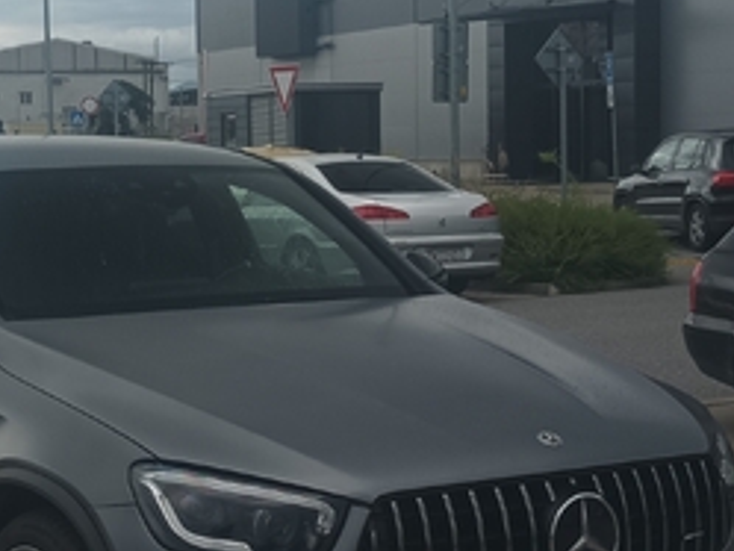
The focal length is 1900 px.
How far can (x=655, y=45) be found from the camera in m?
43.8

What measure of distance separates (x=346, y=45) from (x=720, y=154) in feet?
109

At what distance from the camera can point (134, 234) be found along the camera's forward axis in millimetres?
5625

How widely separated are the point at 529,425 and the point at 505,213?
16.5 metres

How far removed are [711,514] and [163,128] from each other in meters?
49.6

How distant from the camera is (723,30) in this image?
41.6 m

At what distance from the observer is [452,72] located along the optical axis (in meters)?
31.6

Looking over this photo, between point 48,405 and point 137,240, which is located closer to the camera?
point 48,405

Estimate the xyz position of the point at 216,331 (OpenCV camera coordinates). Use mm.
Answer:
(-405, 151, 5113)

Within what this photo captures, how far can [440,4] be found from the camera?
173ft

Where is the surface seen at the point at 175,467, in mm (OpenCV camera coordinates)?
(-432, 433, 4278)

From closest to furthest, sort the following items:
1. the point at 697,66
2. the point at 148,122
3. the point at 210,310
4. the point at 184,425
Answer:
1. the point at 184,425
2. the point at 210,310
3. the point at 697,66
4. the point at 148,122

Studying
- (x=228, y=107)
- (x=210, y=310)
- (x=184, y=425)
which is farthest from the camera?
(x=228, y=107)

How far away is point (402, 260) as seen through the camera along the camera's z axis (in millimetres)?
6125

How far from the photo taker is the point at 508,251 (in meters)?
20.3

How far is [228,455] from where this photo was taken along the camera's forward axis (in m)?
4.27

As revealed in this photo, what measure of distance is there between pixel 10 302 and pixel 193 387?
2.75 ft

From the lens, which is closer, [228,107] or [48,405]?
[48,405]

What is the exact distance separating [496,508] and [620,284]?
16.5 metres

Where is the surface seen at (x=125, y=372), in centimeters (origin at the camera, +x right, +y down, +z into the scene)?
(-60, 24, 469)

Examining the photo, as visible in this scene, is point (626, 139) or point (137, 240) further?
point (626, 139)

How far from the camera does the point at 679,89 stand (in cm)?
4326

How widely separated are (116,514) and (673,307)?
1443 cm
